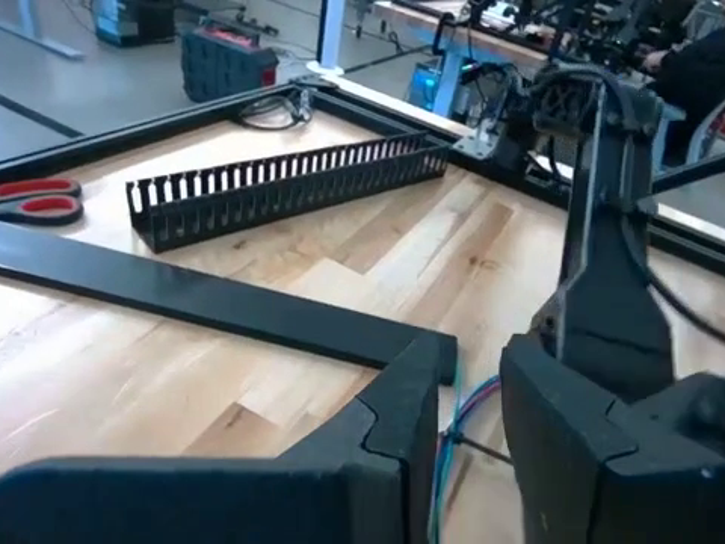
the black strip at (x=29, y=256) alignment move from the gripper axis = 0.314 metres to the left and 0.058 metres down
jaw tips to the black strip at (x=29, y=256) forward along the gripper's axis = 0.261 metres
